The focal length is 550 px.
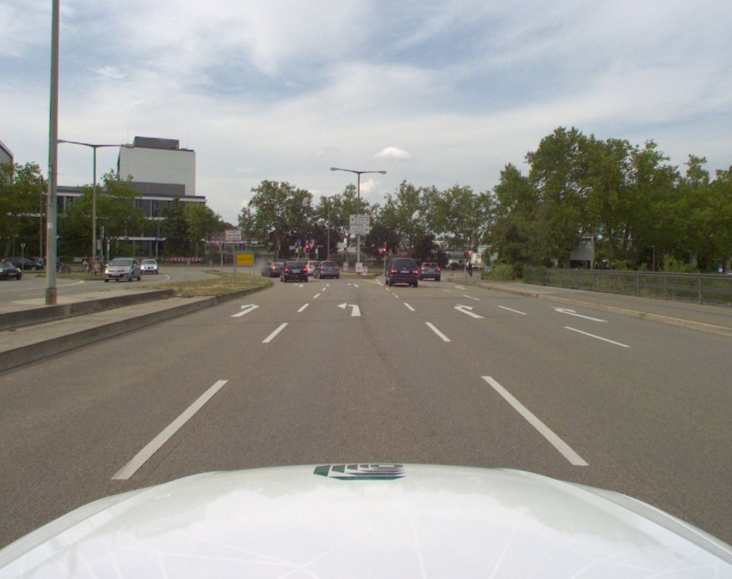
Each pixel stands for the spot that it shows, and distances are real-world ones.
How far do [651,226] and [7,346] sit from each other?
272ft

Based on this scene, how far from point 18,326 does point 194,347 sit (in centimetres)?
347

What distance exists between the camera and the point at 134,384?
21.3ft

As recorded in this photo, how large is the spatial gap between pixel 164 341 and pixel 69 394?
385cm

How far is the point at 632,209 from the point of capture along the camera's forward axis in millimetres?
76435

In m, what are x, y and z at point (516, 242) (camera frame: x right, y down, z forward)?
(11.14, -3.50, 40.92)

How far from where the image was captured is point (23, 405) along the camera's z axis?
5.67m

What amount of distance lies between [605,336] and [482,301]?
9319mm

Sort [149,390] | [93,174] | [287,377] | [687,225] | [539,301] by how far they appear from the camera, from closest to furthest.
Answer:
[149,390]
[287,377]
[539,301]
[93,174]
[687,225]

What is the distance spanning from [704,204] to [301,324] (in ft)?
282

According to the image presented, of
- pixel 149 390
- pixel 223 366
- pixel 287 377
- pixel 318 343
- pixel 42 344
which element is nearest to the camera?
pixel 149 390

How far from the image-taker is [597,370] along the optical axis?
24.9 feet

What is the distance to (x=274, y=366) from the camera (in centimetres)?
764

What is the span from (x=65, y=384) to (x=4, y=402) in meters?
0.77

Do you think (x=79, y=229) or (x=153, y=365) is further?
(x=79, y=229)

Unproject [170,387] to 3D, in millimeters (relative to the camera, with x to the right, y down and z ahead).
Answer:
(-2265, 1106, 6352)

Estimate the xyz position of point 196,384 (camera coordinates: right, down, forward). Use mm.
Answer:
(-2028, 1110, 6532)

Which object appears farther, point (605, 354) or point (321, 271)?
point (321, 271)

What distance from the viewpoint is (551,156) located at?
75.6 metres

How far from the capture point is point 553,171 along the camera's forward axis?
74653mm

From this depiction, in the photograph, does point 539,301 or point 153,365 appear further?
point 539,301

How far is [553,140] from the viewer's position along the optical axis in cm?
7658

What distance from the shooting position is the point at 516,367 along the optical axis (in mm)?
7711
